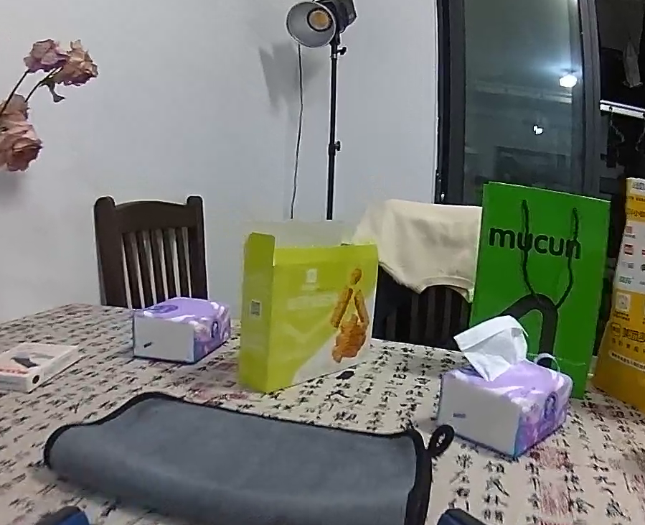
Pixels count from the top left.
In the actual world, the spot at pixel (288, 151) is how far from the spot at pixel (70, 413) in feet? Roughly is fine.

6 feet

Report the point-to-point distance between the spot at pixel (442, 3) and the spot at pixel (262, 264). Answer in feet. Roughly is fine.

6 feet

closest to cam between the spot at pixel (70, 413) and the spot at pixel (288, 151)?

the spot at pixel (70, 413)

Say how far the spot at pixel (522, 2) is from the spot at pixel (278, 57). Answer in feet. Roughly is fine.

4 feet

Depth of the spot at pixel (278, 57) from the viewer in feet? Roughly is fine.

7 feet

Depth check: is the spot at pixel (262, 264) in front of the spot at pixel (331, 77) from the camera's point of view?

yes

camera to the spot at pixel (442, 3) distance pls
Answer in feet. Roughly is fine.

7 feet

